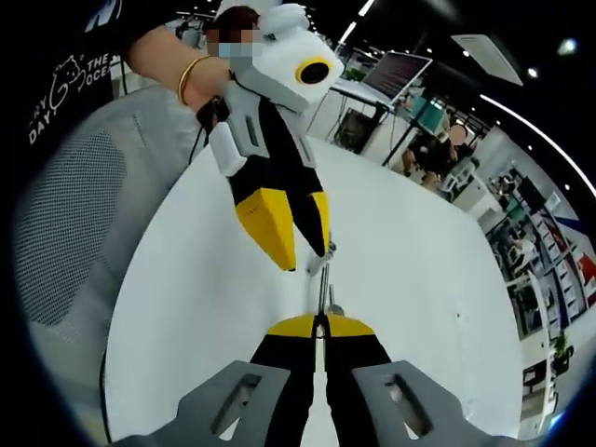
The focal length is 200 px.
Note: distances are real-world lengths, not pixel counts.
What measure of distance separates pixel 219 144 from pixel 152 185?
0.240 metres

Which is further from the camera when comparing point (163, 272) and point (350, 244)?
point (350, 244)

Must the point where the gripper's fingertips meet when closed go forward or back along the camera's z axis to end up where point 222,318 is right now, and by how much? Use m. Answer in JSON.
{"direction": "forward", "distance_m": 0.054}

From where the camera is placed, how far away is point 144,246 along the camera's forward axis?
18.3 cm

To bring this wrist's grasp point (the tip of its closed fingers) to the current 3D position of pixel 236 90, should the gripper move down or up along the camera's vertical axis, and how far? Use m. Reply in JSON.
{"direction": "up", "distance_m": 0.155}

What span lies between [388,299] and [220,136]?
11.77 inches

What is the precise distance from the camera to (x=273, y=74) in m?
0.106

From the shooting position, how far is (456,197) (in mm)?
2796

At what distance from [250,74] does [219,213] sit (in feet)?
0.666

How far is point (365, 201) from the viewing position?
1.363 feet

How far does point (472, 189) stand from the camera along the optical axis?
2472mm

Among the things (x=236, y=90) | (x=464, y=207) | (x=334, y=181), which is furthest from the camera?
(x=464, y=207)

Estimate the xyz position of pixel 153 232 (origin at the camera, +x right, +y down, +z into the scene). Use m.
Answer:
(-0.208, 0.007, 0.198)

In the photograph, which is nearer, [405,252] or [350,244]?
[350,244]

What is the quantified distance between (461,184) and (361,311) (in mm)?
3654

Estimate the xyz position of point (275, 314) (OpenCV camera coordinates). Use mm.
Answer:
(-40, 99, 205)

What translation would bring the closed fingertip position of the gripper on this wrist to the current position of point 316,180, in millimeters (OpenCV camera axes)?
(0, -99, 27)

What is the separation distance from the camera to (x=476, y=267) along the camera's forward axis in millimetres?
470

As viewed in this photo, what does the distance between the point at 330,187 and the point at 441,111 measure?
165.2cm

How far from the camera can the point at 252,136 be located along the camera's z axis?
10.8 centimetres

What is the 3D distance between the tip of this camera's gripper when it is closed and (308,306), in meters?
0.108

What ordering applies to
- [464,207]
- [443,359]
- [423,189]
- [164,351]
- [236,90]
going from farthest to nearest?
[464,207], [423,189], [443,359], [164,351], [236,90]

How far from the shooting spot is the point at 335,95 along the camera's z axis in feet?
5.222

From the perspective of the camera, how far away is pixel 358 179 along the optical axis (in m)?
0.465

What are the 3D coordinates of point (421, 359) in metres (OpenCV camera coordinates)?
(0.175, 0.210, 0.221)

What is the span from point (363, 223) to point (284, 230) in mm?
282

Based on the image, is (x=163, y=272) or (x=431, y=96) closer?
(x=163, y=272)
